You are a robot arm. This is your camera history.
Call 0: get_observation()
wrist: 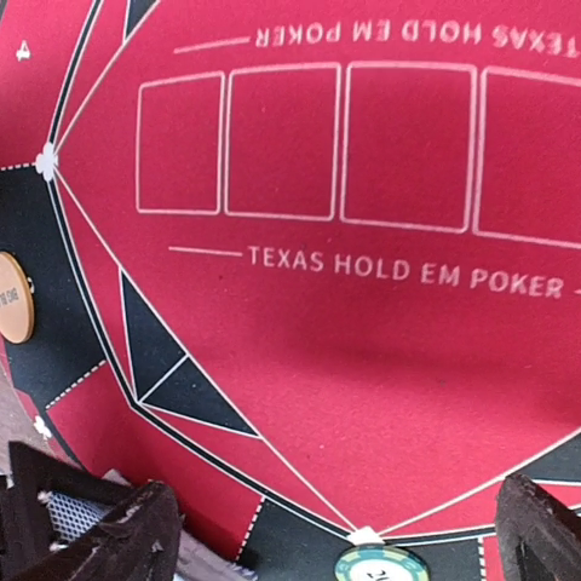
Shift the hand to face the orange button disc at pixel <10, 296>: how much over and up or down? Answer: Left by 16.3 centimeters, up by 1.7 centimeters.
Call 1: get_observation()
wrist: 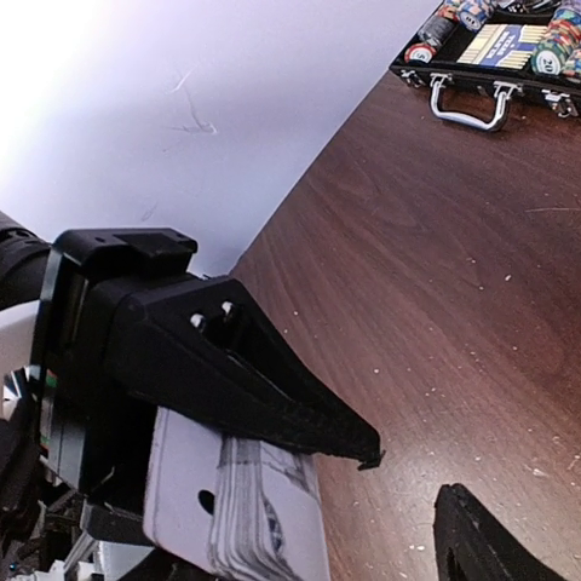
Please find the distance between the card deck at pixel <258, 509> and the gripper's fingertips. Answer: 2.6 centimeters.
